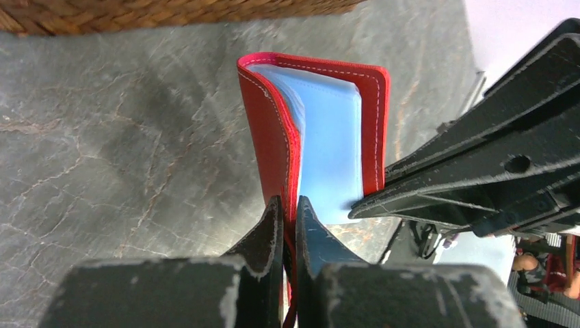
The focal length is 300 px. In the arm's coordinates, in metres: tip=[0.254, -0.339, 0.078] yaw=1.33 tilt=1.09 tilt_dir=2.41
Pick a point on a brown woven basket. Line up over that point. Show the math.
Brown woven basket: pixel (45, 17)
Spot straight below the gripper: (226, 194)
Gap right in the picture: about -0.094 m
Gap up in the picture: about 0.077 m
Picture right, in the arm's axes = (cos(yaw), sin(yaw)) = (cos(1.33), sin(1.33)) = (0.238, 0.971)
Picture up, in the arm's axes = (-sin(yaw), cos(yaw)) = (-0.971, 0.238)
Move = gap right * picture right + gap up * picture up = -0.094 * (0.238, 0.971) + 0.077 * (-0.971, 0.238) = (-0.097, -0.073) m
Target = tip + move = (0.254, -0.339) + (-0.097, -0.073) = (0.157, -0.412) m
Length of the move = sqrt((-0.097)^2 + (-0.073)^2) = 0.121 m
Lined up before the move (within 0.02 m)? 0.121 >= 0.02, so no
